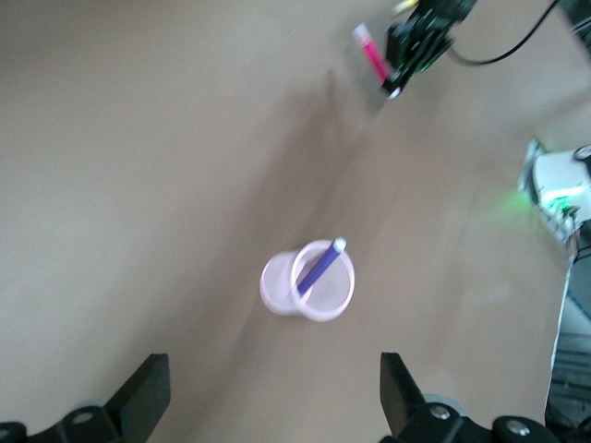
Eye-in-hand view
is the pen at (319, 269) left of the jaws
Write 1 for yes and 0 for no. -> 0
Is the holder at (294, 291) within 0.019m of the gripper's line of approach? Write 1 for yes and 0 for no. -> 0
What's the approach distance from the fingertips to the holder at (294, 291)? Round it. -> About 0.24m.
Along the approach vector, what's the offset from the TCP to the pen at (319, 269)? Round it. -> About 0.28m.
